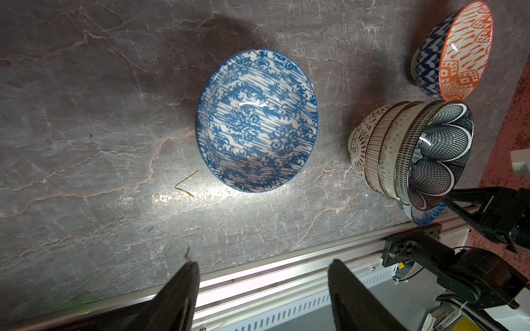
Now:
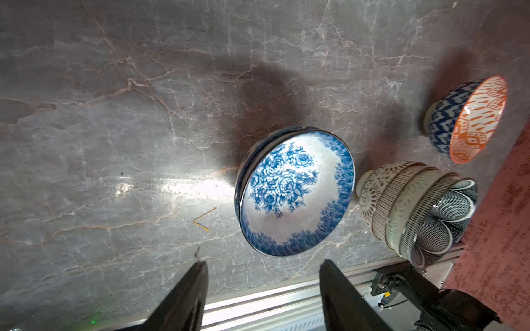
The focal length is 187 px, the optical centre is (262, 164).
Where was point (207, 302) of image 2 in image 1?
[203, 280]
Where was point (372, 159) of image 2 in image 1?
[361, 112]
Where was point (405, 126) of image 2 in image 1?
[391, 75]
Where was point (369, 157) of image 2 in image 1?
[356, 110]
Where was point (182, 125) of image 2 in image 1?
[148, 80]
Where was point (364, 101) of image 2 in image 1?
[341, 48]
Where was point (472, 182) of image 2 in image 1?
[464, 107]
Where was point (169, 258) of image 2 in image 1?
[154, 229]
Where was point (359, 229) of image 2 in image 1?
[359, 192]
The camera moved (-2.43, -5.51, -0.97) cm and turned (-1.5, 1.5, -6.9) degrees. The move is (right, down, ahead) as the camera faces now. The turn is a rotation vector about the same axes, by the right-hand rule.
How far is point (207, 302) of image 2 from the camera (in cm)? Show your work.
In image 1: (203, 280)
Lens distortion: small, but non-square pixels can throw off triangulation
Estimated depth ≈ 26.0 cm
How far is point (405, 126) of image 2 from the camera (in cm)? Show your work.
In image 1: (391, 75)
Lens distortion: small, but non-square pixels can throw off triangulation
Estimated depth ≈ 29.9 cm
